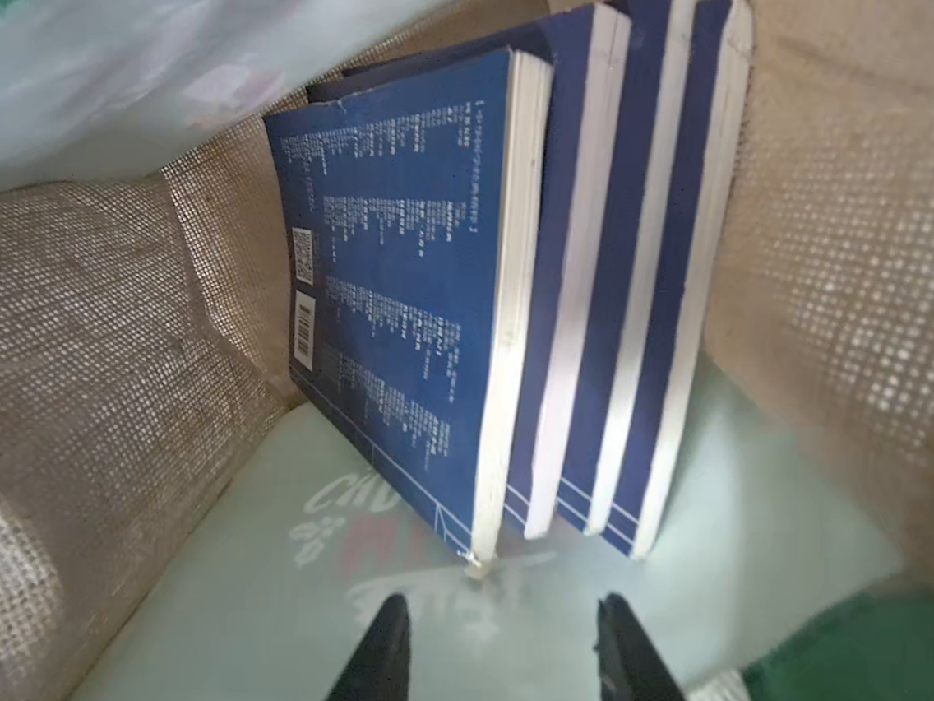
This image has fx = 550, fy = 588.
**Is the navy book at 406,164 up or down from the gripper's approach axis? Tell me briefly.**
Shift up.

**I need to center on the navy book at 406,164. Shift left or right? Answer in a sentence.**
Relative to my fingers, the navy book at 406,164 is on my left.

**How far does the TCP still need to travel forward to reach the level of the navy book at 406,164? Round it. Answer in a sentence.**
Along the tool axis, the navy book at 406,164 sits beyond the tool tip by 11 cm.

